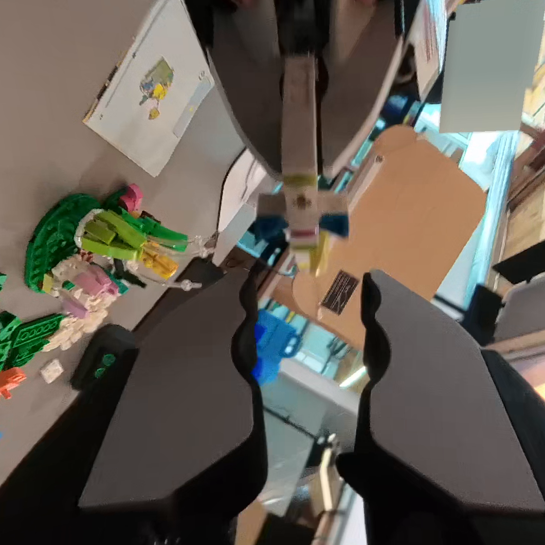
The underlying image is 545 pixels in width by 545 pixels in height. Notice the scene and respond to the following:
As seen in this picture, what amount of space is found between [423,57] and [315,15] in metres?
0.678

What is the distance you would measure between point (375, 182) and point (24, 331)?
0.515 m

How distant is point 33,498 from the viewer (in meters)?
0.065

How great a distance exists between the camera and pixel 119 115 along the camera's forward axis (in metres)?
0.287

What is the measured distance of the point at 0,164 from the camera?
0.222m

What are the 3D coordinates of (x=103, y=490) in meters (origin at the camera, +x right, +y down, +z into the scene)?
(-0.026, 0.034, 0.065)

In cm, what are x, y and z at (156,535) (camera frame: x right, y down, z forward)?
(-1.7, 4.0, 6.2)

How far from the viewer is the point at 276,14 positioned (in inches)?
5.38

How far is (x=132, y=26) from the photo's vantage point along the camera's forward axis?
0.253 meters

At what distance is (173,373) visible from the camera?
88 millimetres

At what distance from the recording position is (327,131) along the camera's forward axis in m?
0.128

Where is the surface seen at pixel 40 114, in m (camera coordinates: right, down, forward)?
(-0.113, -0.077, 0.227)

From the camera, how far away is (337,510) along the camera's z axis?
384.4 cm

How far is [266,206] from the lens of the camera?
11.5cm
